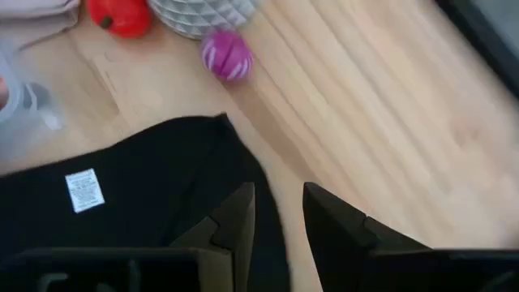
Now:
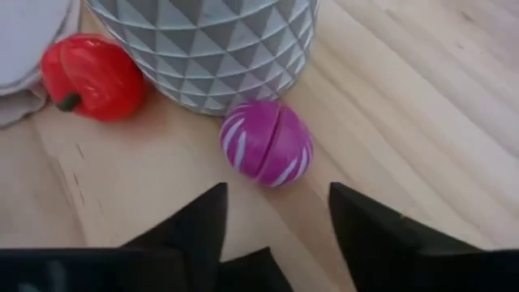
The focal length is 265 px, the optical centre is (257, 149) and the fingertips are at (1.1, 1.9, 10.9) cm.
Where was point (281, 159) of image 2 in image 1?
[233, 63]
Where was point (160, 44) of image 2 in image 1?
out of view
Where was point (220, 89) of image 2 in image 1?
[201, 22]
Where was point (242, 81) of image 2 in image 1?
[214, 18]
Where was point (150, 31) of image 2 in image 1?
out of view
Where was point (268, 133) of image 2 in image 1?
[226, 49]
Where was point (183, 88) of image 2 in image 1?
[179, 20]
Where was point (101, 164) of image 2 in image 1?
[123, 66]
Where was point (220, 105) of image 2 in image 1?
[200, 32]
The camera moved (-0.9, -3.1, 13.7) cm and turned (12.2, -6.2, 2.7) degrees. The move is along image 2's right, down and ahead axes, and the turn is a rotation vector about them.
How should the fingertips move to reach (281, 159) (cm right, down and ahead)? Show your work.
Match in image 1: (233, 63)
Lens distortion: small
Corrected for the turn = (233, 63) rotated by (-12.2, 6.2, -2.7) degrees = (260, 123)
Parallax in y = 123 - 159 = -36 px
Pixels from centre = 123 - 149 = -26 px
Depth = (focal length * move down - pixels from centre * move ahead) / parallax = (265 * (-3.1) - (-26) * 13.7) / (-36) = (-821.5 - (-356.2)) / (-36) = -465.3 / (-36) = 12.9 cm
Right of the camera = (x - centre x) * depth / focal length = (281 - 257) * 12.9 / 265 = 1.2 cm
Down from the camera = (y - centre y) * depth / focal length = (159 - 149) * 12.9 / 265 = 0.5 cm
Offset = (right, down, depth) - fingertips = (1.2, 0.5, 12.9) - (1.1, 1.9, 10.9) = (0.1, -1.4, 2.0) cm
Between the fingers? no
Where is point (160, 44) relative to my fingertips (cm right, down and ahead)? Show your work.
Match in image 1: out of view, so can't triangulate
Depth by eye: about 11.7 cm
Right of the camera = (x - centre x) * depth / focal length = (160 - 257) * 11.7 / 265 = -4.3 cm
Down from the camera = (y - centre y) * depth / focal length = (44 - 149) * 11.7 / 265 = -4.6 cm
Offset = (right, down, depth) - fingertips = (-4.3, -4.6, 11.7) - (1.1, 1.9, 10.9) = (-5.4, -6.5, 0.8) cm
Between the fingers? no
